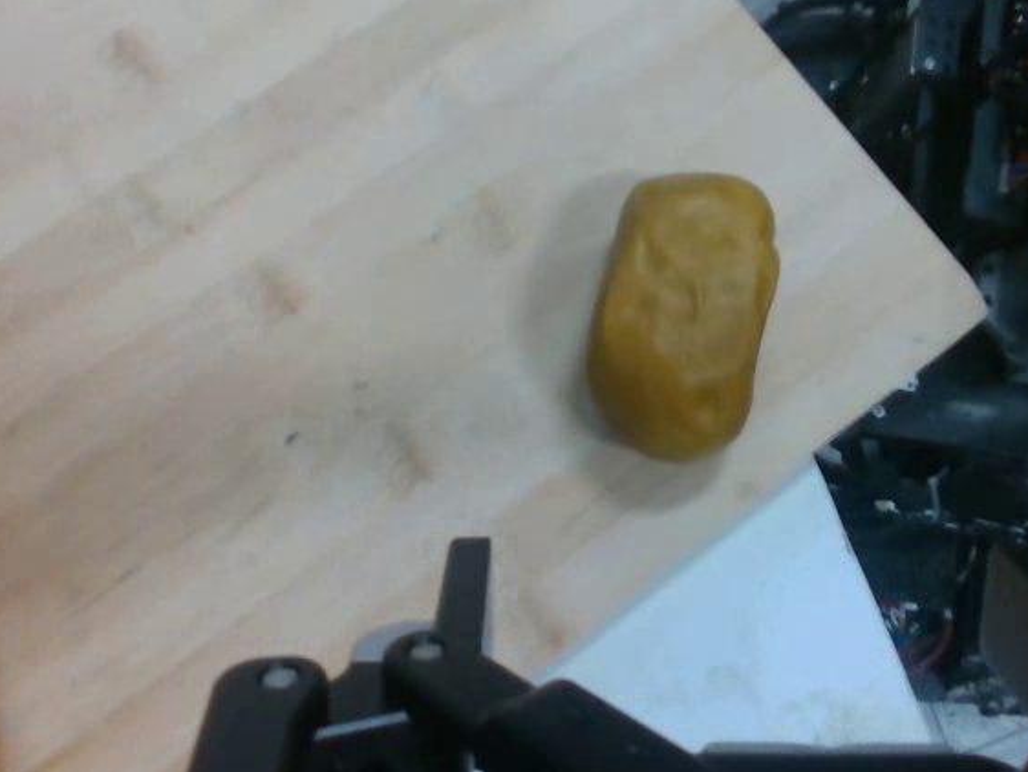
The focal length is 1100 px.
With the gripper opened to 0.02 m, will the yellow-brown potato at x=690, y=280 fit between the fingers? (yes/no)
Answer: no
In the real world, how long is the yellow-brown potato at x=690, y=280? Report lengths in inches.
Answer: Roughly 3.5 in at its longest.
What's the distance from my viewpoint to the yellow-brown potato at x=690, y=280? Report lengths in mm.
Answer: Its depth is about 329 mm.
